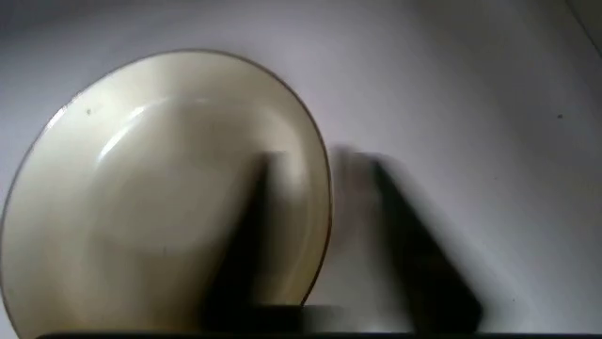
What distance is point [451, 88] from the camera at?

16.7 centimetres

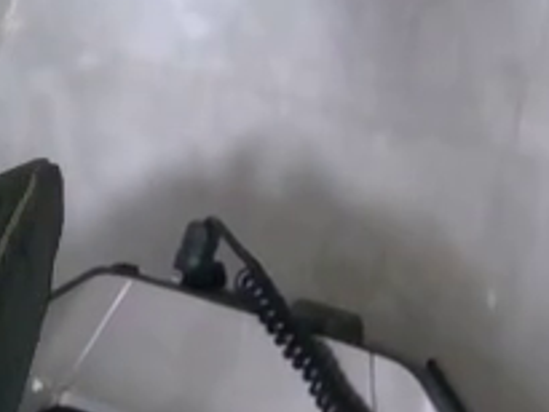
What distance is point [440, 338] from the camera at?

78.1 centimetres

